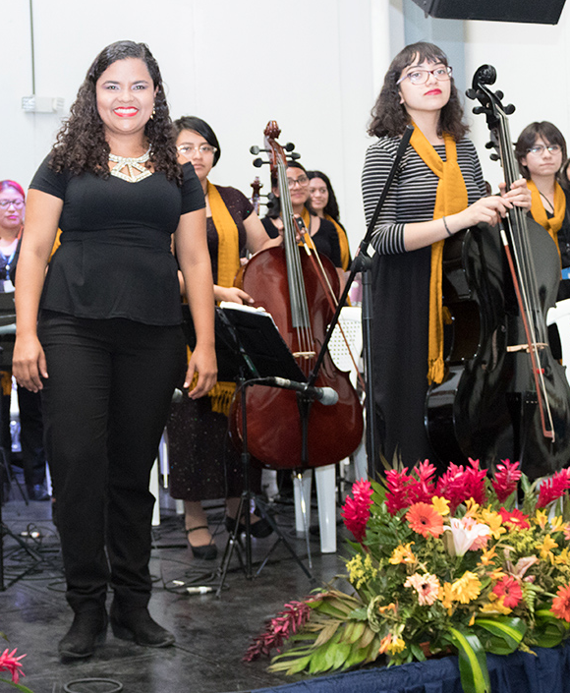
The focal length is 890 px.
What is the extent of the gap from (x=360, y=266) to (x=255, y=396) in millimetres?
699

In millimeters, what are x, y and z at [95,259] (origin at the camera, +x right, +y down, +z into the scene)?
(-407, -188, 1912)

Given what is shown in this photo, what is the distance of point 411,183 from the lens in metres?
2.33

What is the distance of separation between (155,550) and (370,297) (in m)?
1.49

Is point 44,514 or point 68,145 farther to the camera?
point 44,514

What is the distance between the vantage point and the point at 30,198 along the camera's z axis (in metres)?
1.94

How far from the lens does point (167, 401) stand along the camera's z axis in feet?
6.67

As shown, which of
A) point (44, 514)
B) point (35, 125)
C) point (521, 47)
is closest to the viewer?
point (44, 514)

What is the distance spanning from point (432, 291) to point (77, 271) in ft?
2.98

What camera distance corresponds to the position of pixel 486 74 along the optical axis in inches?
92.7

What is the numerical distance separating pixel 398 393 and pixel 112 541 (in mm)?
822

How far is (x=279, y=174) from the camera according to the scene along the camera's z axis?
2702mm

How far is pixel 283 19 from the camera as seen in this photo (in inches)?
254

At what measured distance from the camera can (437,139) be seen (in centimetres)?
240

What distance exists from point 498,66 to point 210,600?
12.7 ft

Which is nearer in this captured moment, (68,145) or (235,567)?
(68,145)

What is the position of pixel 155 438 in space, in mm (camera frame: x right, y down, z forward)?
(-296, 211, 2032)

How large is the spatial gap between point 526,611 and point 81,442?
38.5 inches

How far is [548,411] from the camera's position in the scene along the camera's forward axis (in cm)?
212

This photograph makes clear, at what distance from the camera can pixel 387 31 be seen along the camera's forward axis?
578cm

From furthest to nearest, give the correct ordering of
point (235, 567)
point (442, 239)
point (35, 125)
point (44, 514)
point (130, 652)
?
point (35, 125), point (44, 514), point (235, 567), point (442, 239), point (130, 652)

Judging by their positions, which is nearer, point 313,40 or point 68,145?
point 68,145

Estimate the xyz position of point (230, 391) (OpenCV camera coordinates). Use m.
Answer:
(-0.18, 0.15, 2.96)
